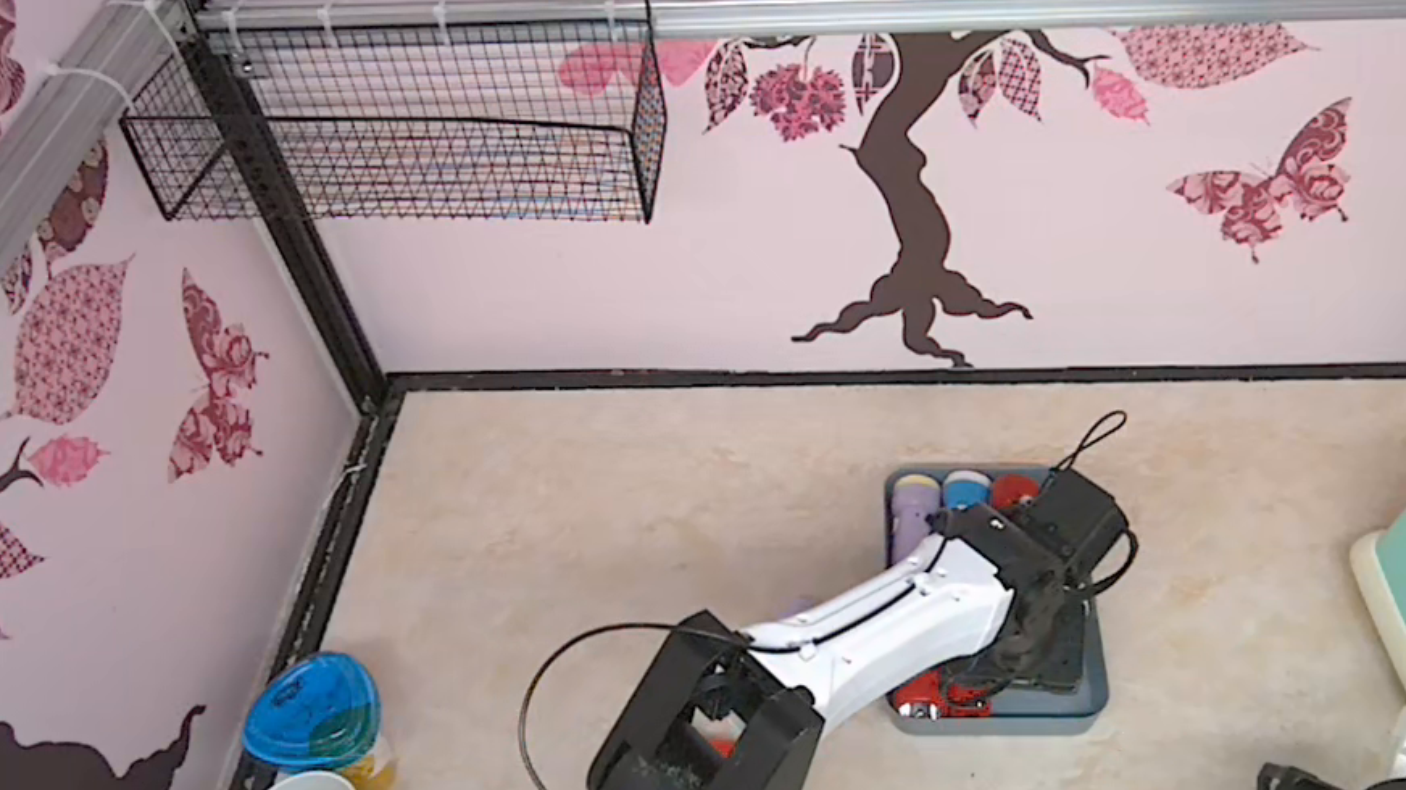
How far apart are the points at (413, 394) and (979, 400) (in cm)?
60.1
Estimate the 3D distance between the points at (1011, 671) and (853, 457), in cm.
37.8
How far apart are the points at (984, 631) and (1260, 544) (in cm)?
50.7
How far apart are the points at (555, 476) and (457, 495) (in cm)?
9.5
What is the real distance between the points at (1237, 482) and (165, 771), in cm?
97.8
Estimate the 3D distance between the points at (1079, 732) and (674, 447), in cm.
49.6
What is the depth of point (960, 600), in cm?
67.2
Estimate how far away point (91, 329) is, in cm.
84.4
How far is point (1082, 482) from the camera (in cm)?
80.1
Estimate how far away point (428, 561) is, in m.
1.095
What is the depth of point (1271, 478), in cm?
115.9
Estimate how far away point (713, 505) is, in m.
1.132
